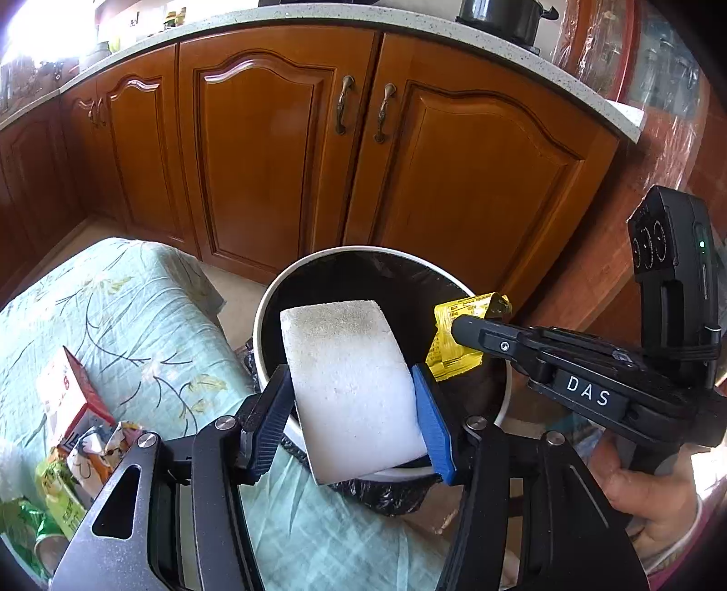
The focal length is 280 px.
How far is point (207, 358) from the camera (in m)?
0.187
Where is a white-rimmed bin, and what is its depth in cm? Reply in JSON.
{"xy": [268, 300], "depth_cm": 19.4}
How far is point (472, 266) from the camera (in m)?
0.551
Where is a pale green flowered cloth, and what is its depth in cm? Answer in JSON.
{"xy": [118, 309], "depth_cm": 19.6}
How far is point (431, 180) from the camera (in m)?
0.456
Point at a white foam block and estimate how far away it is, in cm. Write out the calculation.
Location: (349, 377)
Edge pixels: (295, 399), (411, 375)
Span in the image = √((411 − 295)² + (399 − 375)²) = 118 px
Actual span ≈ 4.7 cm
Distance = focal length × actual span ÷ span in the image = 280 × 4.7 ÷ 118 = 11.2 cm
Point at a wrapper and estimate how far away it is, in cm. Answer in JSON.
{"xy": [458, 359], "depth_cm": 16.4}
